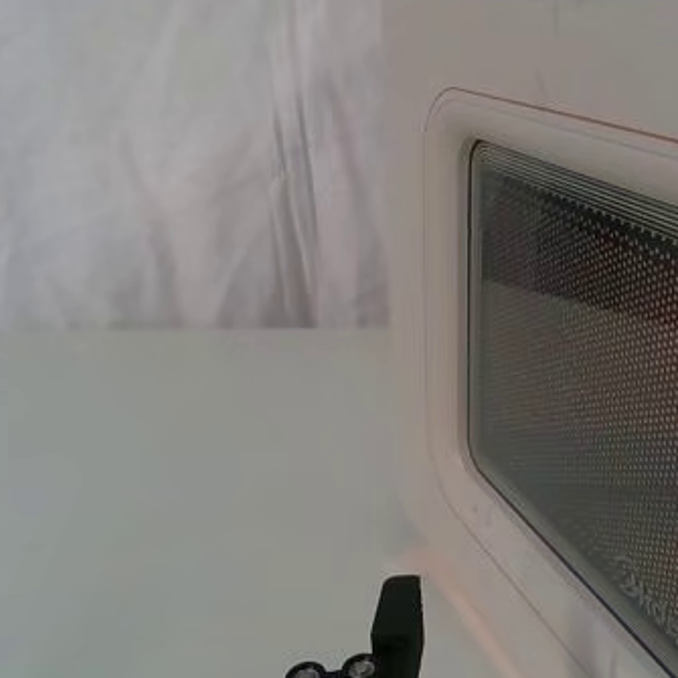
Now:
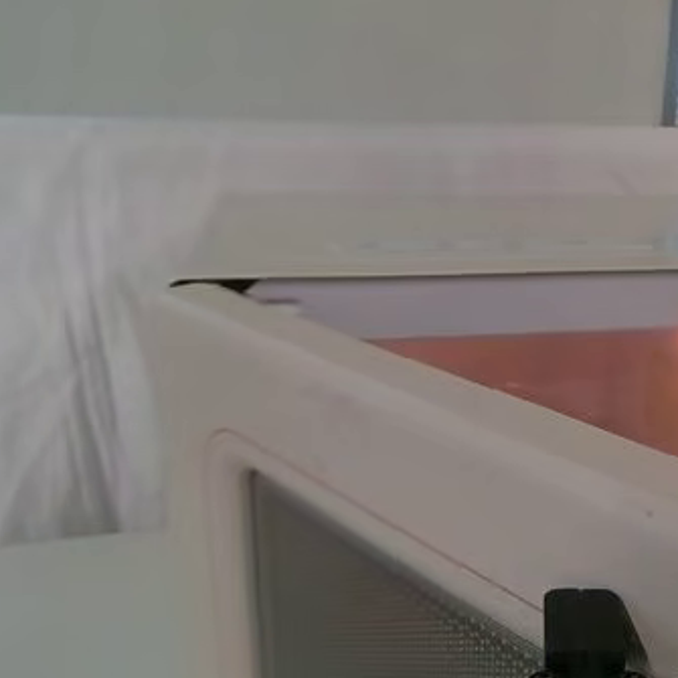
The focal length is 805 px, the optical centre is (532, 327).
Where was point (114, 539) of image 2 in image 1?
[314, 333]
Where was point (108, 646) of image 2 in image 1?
[310, 412]
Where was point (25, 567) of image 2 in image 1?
[236, 348]
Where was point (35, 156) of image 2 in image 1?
out of view
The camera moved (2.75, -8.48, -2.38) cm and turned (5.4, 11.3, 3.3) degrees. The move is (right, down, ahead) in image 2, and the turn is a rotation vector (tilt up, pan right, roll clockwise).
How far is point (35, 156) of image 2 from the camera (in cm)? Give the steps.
Same point in image 1: out of view, so can't triangulate
Depth ≈ 58.3 cm
